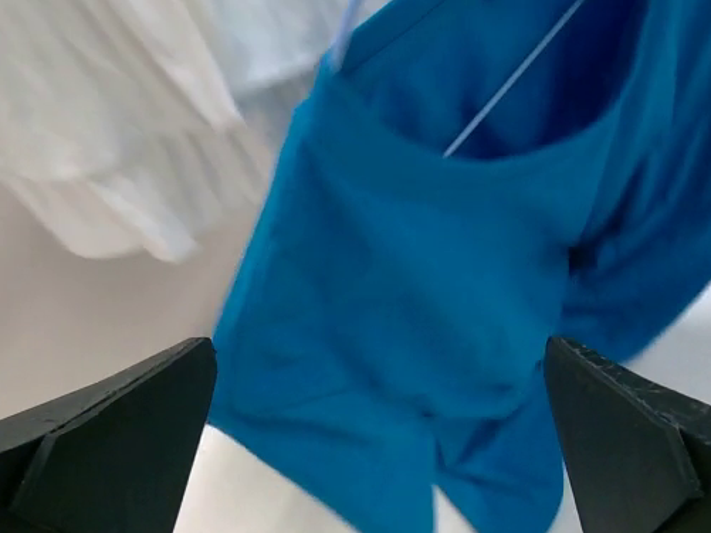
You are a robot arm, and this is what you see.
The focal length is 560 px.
Check if the spot at (169, 285) is closer to camera than the spot at (12, 27). Write 1 for yes and 0 for no. 0
In this picture, how far from the camera is the spot at (77, 384)? (in centimeters) 66.1 cm
Which is at less depth: the spot at (40, 27) or the spot at (7, 445)? the spot at (7, 445)
What's the camera depth reading for the spot at (693, 472)? (in centimeters) 7.2 cm
How far is the spot at (6, 469) from me, looking through this camera? (in centimeters) 7.5 cm
What distance is there between the spot at (693, 472) and the spot at (169, 285)? (in centimeters) 70.0 cm
